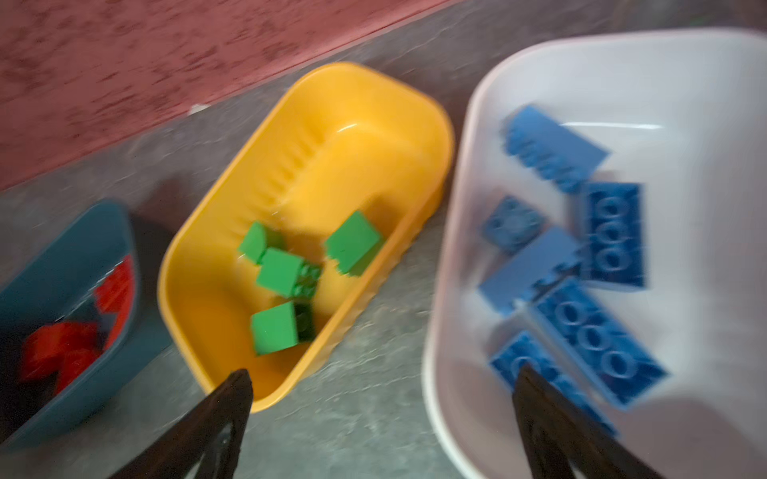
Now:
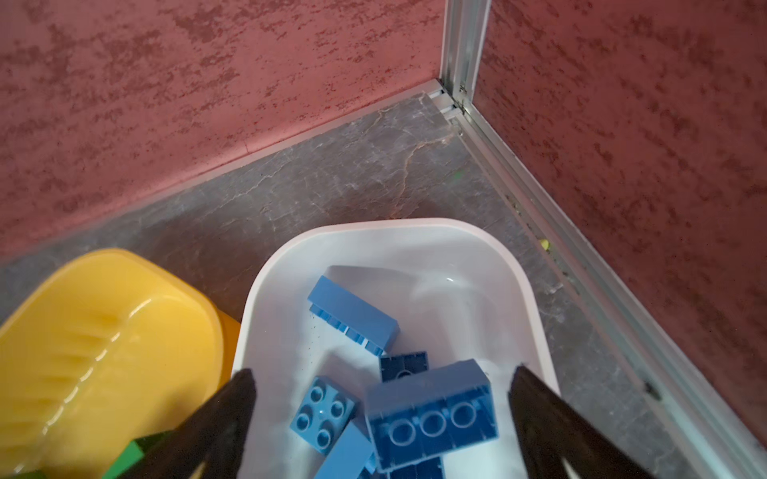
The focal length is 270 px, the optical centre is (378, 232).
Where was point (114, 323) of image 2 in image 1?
[320, 141]
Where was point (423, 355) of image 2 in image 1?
[635, 187]
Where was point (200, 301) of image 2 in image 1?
[426, 103]
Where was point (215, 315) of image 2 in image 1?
[441, 114]
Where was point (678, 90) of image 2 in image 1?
out of view
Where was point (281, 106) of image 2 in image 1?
out of view
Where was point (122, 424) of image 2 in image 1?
[331, 213]
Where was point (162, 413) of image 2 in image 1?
[360, 210]
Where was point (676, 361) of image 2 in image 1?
out of view
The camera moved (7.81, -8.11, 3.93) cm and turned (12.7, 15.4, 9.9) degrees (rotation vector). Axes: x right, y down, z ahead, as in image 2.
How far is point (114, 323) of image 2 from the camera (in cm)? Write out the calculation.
Same point in image 1: (320, 141)
Lens distortion: small
Without the rotation = (320, 141) rotated by (-12.7, -15.4, -9.9) degrees = (231, 216)
Parallax in x = 231 - 114 = 117 px
Pixels from centre = 231 - 378 = -147 px
Depth = (focal length × move right - pixels from centre × move ahead) / parallax = (270 × 7.81 - (-147) × 3.93) / 117 = (2108.7 - (-577.71)) / 117 = 2686.41 / 117 = 23.0 cm
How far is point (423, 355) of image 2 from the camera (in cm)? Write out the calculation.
Same point in image 1: (635, 187)
Lens distortion: small, but non-square pixels can throw off triangulation
Estimated depth ≈ 17.2 cm
